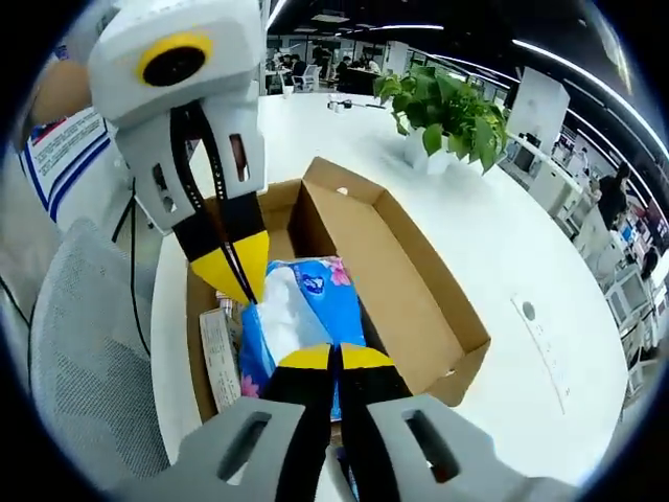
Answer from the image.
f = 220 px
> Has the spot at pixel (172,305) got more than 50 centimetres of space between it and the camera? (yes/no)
No
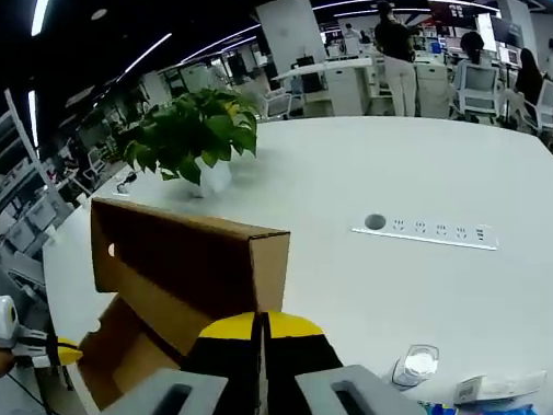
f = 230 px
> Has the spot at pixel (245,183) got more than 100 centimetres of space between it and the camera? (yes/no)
No
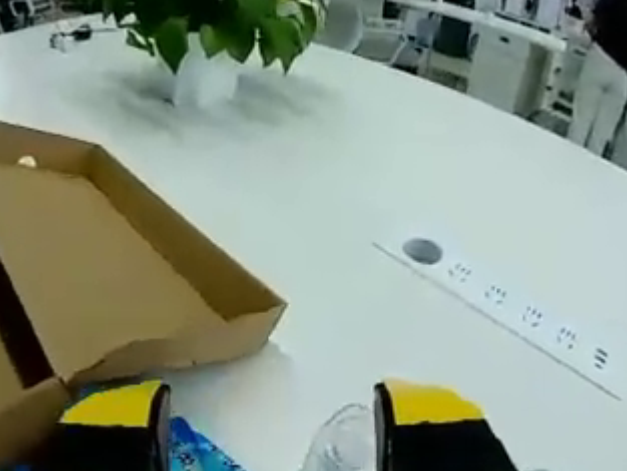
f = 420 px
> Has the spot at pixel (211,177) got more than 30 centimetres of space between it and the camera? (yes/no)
Yes
